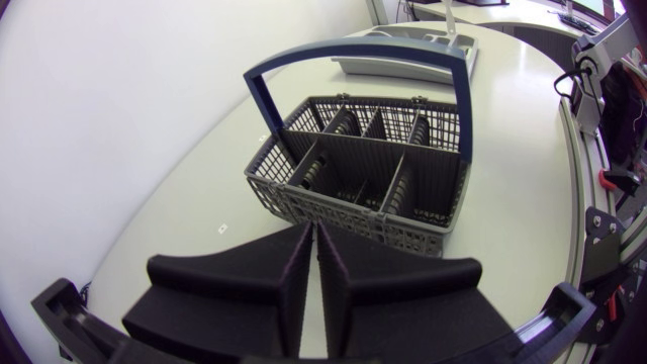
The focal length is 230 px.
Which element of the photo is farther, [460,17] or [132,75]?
[460,17]

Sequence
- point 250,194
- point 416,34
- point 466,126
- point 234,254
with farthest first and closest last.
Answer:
point 416,34 → point 250,194 → point 466,126 → point 234,254

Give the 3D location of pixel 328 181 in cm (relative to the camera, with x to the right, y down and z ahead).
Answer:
(1.6, 1.9, 26.8)

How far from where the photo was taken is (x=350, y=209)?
180 millimetres

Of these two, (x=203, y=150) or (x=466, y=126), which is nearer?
(x=466, y=126)

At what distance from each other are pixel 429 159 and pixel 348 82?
42.4cm

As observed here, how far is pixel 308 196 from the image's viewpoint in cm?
20.6

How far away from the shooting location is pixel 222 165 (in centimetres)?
51.0

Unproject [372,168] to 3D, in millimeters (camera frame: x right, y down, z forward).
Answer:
(63, 4, 243)

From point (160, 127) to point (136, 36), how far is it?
291 millimetres

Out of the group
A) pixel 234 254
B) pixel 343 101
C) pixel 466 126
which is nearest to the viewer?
pixel 234 254

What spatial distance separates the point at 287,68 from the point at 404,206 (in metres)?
0.755

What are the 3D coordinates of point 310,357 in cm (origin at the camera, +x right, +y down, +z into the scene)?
(-0.3, 21.4, 18.9)

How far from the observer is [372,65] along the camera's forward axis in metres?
0.505

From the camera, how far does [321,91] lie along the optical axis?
57.7cm

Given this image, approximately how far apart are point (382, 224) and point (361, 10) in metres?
1.332

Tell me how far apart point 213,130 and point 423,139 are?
2.030 ft

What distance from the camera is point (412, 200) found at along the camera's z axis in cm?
22.1

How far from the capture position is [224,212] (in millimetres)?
399

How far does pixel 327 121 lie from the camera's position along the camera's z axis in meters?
0.324

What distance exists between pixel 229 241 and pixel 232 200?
0.295 feet

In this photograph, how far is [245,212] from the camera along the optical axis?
380 millimetres

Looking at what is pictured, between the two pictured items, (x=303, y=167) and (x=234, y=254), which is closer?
(x=234, y=254)
